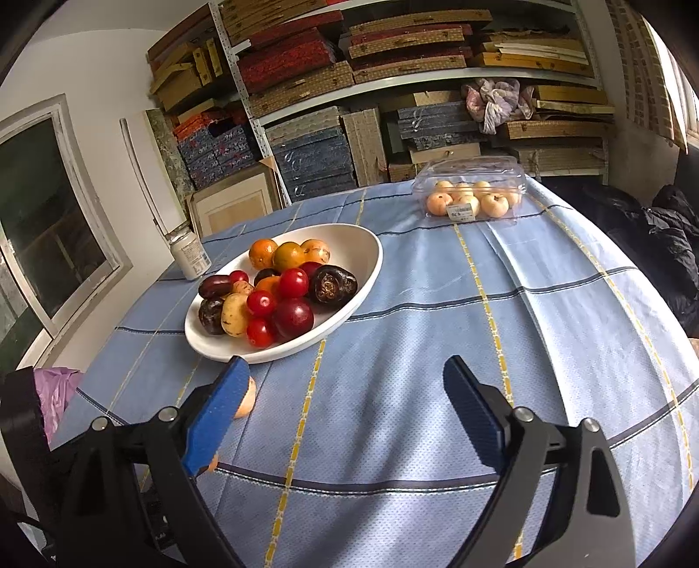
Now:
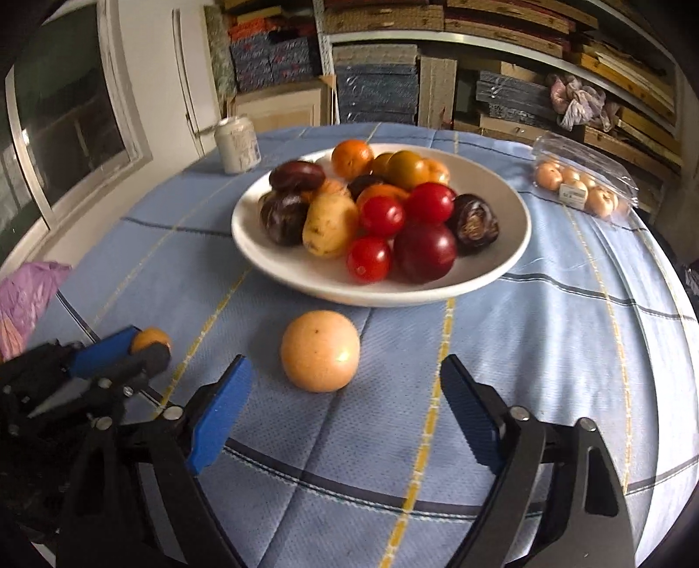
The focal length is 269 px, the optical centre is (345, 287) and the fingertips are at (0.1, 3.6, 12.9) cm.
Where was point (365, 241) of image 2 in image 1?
[253, 323]
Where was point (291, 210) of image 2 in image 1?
[215, 310]
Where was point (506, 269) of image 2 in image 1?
[347, 314]
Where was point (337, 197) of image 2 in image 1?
[235, 297]
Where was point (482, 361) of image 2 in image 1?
[339, 384]
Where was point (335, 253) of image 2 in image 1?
[242, 333]
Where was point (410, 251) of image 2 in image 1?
[279, 322]
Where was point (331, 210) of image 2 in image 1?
[231, 307]
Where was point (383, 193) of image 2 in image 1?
[262, 286]
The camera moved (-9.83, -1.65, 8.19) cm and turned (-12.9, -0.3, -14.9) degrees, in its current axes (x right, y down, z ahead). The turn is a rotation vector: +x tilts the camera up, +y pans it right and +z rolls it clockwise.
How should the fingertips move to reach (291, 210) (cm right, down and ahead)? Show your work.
In image 1: (215, 310)
Lens distortion: too large to triangulate
Depth by eye ≈ 19.0 cm
Right of the camera ≈ -4.0 cm
Down from the camera ≈ -5.7 cm
Offset = (right, down, depth) - fingertips = (-4.0, -5.7, 19.0) - (0.1, 3.6, 12.9) = (-4.1, -9.3, 6.1) cm
Would the fingertips close on that exact spot? no
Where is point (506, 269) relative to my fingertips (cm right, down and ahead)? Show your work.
In image 1: (347, 314)
Lens distortion: too large to triangulate
Depth by eye ≈ 13.7 cm
Right of the camera ≈ 9.4 cm
Down from the camera ≈ -1.1 cm
Offset = (right, down, depth) - fingertips = (9.4, -1.1, 13.7) - (0.1, 3.6, 12.9) = (9.3, -4.7, 0.8) cm
Would the fingertips close on that exact spot? no
